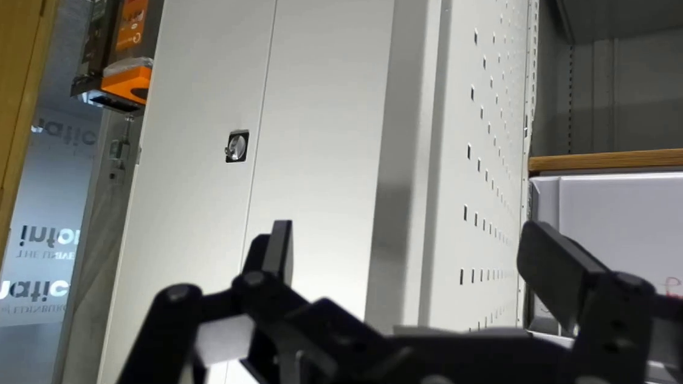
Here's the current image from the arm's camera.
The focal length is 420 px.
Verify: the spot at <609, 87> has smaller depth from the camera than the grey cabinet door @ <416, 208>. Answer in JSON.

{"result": false}

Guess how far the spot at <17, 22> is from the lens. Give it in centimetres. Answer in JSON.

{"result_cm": 188}

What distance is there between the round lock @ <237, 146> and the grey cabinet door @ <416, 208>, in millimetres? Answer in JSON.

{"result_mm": 1087}

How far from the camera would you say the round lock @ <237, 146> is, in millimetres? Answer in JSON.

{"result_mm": 1194}

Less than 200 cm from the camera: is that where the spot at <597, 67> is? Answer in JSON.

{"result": true}

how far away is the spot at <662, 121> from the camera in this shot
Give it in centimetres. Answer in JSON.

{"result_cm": 117}

